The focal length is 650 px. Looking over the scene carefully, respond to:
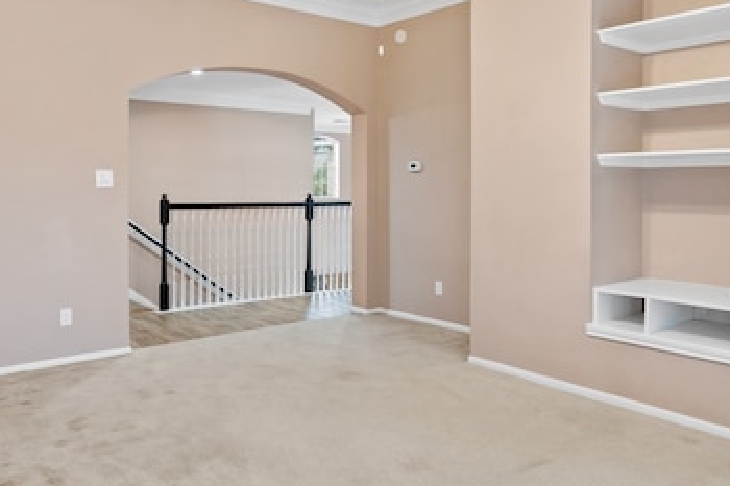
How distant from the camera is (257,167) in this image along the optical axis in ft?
35.2

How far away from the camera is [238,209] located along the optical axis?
7623 mm

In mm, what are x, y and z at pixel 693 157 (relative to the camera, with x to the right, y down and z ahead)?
(1802, -489, 3760)

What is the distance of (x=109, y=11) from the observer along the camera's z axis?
440 centimetres

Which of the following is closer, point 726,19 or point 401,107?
point 726,19

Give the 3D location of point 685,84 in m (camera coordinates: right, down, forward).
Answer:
(1.73, -0.88, 3.66)

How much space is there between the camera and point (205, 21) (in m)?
4.92

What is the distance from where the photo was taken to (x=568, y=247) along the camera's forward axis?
415cm

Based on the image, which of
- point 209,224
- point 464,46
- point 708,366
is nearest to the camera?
point 708,366

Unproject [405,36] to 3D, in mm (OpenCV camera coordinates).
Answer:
(366, -1917, 5929)

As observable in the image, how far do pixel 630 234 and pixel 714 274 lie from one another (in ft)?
1.63

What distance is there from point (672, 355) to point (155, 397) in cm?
291

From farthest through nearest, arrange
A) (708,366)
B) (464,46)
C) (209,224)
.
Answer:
(209,224)
(464,46)
(708,366)

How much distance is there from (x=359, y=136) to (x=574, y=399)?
125 inches

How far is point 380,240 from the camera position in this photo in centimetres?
630

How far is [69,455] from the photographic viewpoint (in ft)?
10.0

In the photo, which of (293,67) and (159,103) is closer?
(293,67)

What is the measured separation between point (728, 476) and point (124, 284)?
373 cm

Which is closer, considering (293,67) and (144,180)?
(293,67)

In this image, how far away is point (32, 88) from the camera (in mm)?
4098

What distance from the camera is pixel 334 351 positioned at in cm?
500

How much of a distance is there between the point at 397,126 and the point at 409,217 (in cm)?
87

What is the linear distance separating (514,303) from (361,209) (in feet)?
7.05
